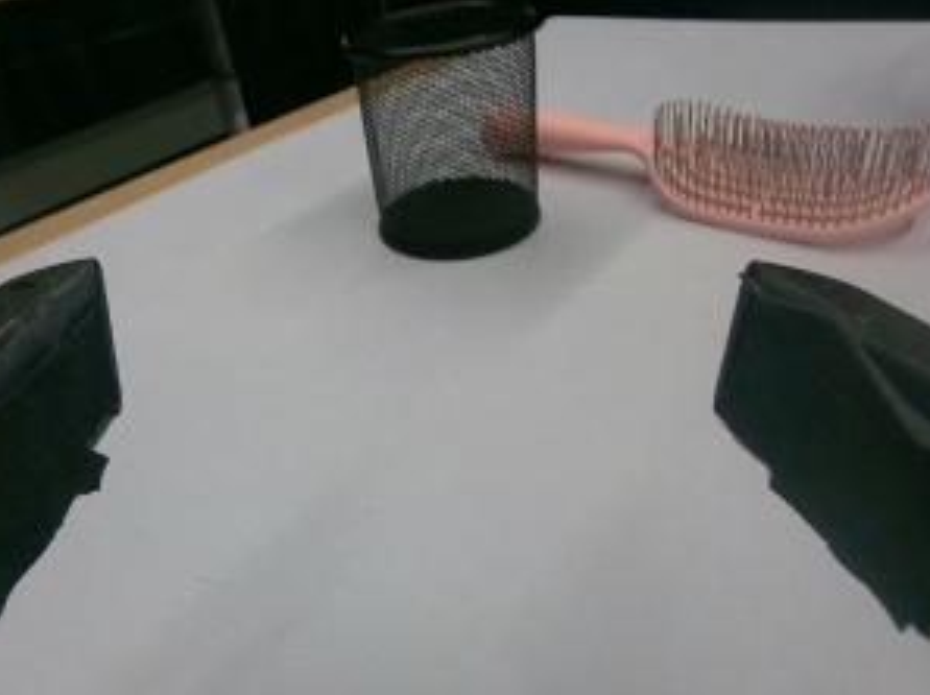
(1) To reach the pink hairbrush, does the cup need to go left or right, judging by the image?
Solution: right
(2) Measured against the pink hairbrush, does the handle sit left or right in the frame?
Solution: left
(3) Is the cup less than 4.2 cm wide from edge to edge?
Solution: no
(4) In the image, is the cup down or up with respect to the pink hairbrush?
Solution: up
